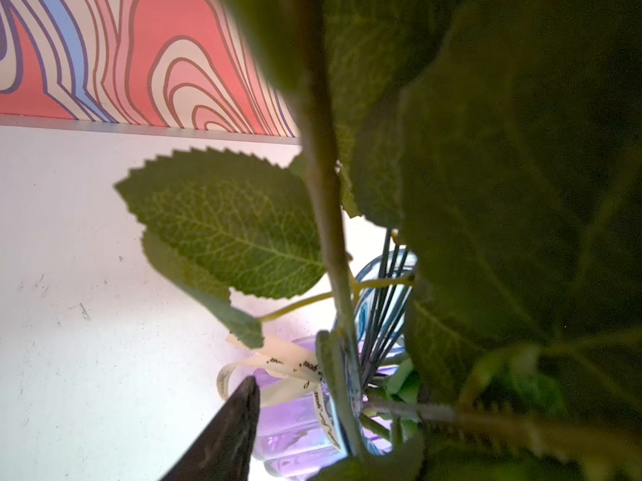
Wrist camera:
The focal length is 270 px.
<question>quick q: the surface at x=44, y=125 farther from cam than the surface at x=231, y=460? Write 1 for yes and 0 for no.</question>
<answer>1</answer>
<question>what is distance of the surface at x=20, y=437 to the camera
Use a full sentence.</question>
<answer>The camera depth at the surface at x=20, y=437 is 21.3 centimetres.</answer>
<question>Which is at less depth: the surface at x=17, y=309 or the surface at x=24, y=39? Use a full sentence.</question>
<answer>Out of the surface at x=17, y=309 and the surface at x=24, y=39, closest to the camera is the surface at x=17, y=309.</answer>
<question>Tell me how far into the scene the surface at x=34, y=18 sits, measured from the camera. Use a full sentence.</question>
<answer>From the lens, the surface at x=34, y=18 is about 27.8 centimetres away.</answer>
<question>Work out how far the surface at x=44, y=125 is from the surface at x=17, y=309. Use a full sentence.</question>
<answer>The actual distance between the surface at x=44, y=125 and the surface at x=17, y=309 is close to 21.4 centimetres.</answer>
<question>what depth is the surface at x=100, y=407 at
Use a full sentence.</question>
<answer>The surface at x=100, y=407 sits 23.4 centimetres from the camera.</answer>
